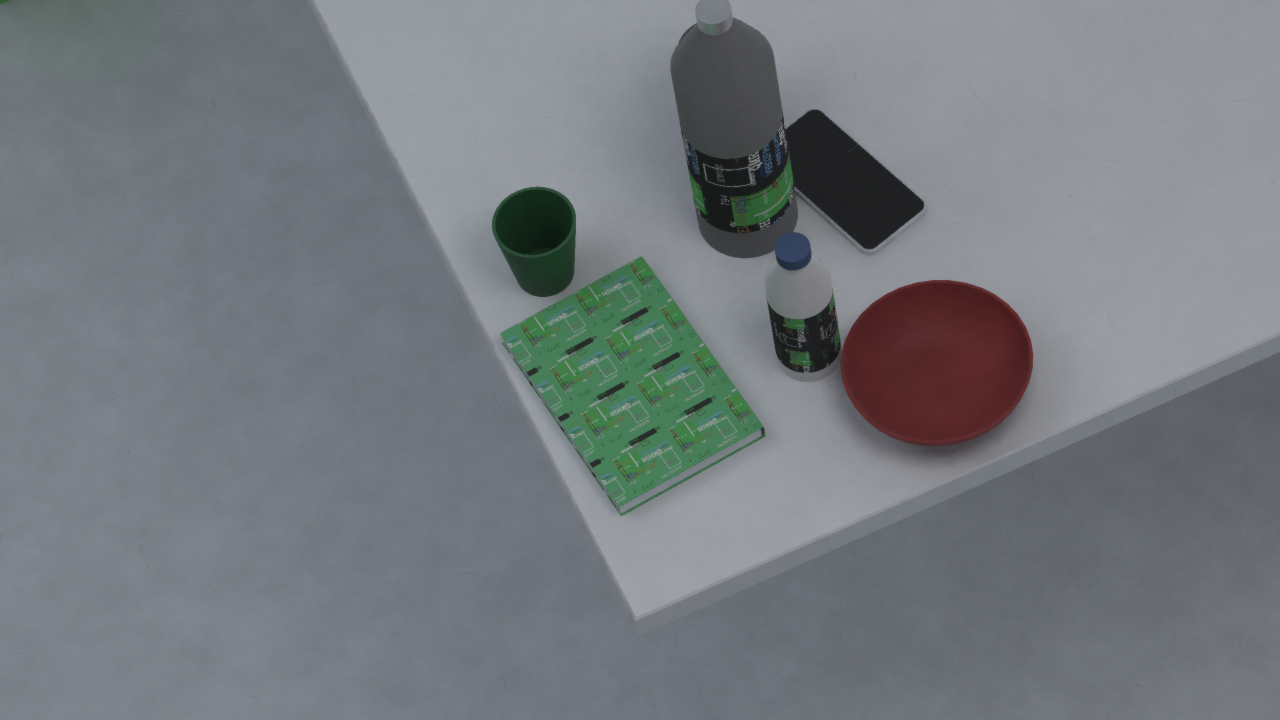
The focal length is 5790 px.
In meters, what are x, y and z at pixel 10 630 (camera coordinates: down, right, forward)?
(0.263, -0.612, 5.632)

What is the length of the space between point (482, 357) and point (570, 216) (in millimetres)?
764

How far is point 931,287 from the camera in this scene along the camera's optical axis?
4952 mm

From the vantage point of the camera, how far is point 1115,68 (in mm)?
5096

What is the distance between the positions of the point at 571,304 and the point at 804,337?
0.228 metres

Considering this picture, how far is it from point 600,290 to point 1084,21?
50.4 centimetres

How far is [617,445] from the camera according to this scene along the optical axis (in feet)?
16.159

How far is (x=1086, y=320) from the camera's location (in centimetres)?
496.1

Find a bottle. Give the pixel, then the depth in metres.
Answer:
[733, 133], 4.870 metres

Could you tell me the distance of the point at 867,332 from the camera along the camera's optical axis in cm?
494.7

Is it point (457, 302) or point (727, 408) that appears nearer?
point (727, 408)

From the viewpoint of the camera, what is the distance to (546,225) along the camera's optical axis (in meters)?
5.033

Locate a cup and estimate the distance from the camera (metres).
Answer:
(537, 239), 5.047 metres

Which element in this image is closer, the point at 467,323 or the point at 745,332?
the point at 745,332

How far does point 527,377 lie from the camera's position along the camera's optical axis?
499.0 cm

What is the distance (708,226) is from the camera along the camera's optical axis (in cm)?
501.4

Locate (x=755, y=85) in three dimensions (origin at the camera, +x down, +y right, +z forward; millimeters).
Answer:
(-229, 96, 4836)

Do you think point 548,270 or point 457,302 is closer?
point 548,270

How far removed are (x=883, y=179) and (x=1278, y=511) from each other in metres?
0.707
